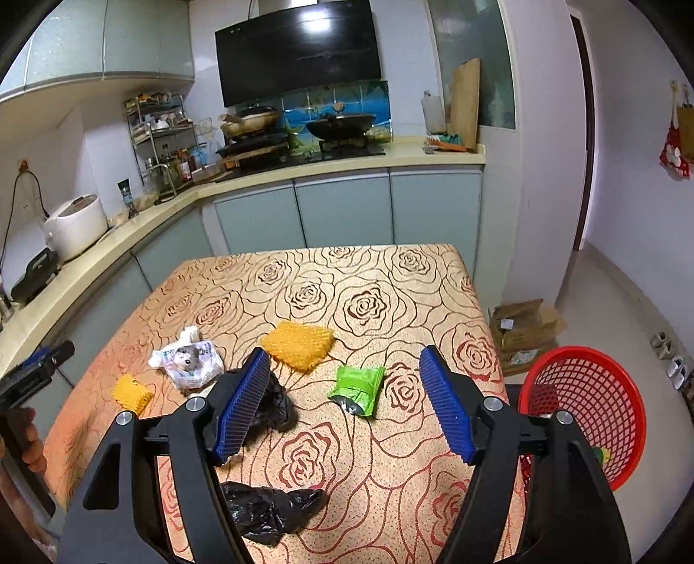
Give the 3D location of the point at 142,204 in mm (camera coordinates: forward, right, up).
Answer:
(928, -933, 374)

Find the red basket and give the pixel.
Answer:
[585, 408]

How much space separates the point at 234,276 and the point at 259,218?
1.968ft

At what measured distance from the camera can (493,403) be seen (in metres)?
0.072

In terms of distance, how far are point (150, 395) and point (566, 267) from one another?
1.287m

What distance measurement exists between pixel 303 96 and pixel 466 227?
1.092 metres

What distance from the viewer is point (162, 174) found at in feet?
3.327

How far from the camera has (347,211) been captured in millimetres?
1010

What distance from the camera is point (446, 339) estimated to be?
30.4 centimetres

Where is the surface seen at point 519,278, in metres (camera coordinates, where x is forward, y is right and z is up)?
(0.846, 0.654, 0.024)

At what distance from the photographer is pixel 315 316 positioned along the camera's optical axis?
0.373 meters

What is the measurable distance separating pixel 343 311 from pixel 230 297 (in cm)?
21.0

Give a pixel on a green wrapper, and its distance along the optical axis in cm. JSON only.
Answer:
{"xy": [357, 388], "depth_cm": 24.0}

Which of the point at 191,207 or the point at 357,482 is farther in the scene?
the point at 191,207

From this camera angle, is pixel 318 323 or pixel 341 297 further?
pixel 341 297

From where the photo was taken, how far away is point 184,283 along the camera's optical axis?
20.38 inches

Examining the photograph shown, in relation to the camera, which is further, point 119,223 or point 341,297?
point 119,223

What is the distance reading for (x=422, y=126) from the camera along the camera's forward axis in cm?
126.2

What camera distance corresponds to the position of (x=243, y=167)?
1.188m
